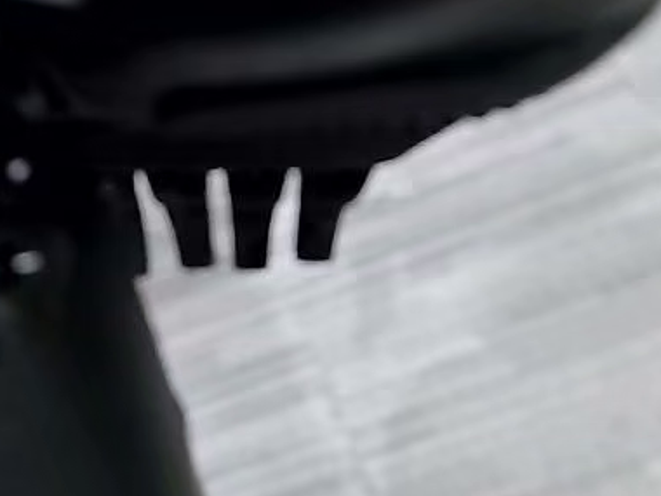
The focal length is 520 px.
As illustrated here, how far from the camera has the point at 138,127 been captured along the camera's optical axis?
60mm

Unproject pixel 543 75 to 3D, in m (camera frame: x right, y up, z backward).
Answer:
(0.024, 0.020, -0.066)

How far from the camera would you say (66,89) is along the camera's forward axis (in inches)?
2.11

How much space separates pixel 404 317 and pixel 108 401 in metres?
0.606

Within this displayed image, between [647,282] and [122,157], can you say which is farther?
[647,282]

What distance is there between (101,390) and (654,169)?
0.757 meters

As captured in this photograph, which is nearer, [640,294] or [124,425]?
[124,425]

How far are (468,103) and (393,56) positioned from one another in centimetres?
1.3

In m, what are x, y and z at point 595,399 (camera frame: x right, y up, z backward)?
(0.285, -0.167, -0.626)

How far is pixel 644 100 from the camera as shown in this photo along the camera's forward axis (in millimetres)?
725

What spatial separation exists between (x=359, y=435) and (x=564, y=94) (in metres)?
0.502

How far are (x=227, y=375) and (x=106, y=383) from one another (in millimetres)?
617

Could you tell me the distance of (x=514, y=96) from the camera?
67mm

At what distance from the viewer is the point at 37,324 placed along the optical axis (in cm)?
6.1

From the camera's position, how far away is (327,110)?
0.206 ft

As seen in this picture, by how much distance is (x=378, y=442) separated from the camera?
62.3cm

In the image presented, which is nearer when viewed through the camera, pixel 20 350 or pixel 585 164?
pixel 20 350

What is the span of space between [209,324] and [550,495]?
1.427ft

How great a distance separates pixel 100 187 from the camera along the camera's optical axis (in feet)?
0.235

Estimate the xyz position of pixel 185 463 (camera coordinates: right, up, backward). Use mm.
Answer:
(-26, -38, -89)

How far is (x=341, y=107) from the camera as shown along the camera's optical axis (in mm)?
63
